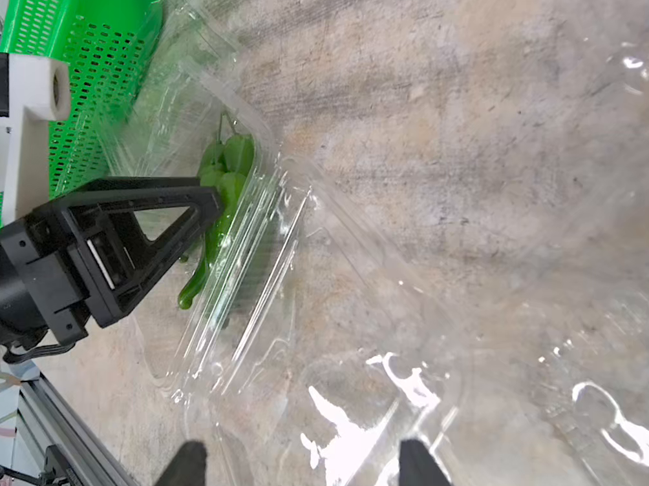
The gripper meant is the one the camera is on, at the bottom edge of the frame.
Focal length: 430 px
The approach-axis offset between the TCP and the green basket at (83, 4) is 14.0 in.
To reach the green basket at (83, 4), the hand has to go left.
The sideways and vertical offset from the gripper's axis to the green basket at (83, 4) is 7.6 in left and 3.2 in up.
